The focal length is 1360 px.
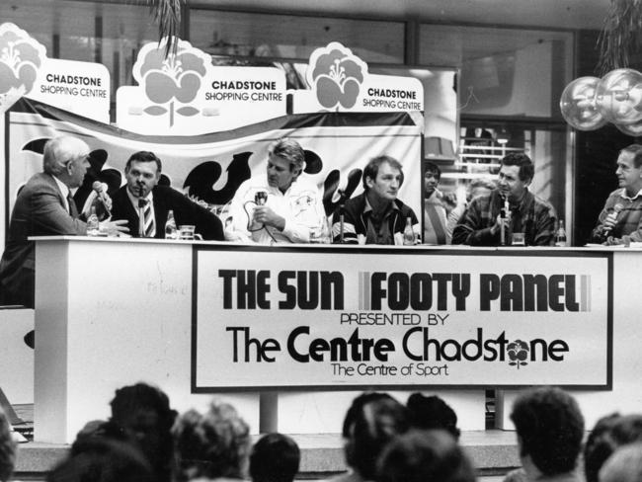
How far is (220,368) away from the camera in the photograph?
9172 millimetres

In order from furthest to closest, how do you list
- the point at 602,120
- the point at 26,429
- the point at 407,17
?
the point at 407,17
the point at 602,120
the point at 26,429

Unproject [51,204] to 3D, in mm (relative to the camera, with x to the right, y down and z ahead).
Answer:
(-1962, -263, 9906)

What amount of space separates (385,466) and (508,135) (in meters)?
12.4

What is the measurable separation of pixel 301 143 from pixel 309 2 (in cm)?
250

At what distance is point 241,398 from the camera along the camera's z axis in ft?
30.4

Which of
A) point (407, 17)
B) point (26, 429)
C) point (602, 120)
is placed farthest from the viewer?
point (407, 17)

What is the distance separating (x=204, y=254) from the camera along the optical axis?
9.14m

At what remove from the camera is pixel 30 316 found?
11117mm

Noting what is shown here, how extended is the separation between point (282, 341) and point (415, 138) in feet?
13.6

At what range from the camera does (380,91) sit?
44.3 feet

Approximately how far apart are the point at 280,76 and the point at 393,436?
9121 mm

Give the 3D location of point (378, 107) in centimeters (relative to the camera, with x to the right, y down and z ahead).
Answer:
(57, -132, 1345)

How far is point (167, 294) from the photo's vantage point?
29.6 feet

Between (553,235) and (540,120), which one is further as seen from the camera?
(540,120)

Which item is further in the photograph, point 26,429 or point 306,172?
point 306,172

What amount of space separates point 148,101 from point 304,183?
8.85 feet

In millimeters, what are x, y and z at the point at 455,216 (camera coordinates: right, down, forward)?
(1249, -224, 12594)

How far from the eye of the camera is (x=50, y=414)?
344 inches

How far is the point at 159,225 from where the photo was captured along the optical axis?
37.2ft

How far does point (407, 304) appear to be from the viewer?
375 inches

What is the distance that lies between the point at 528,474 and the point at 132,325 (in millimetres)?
4639

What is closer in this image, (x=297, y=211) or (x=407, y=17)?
(x=297, y=211)
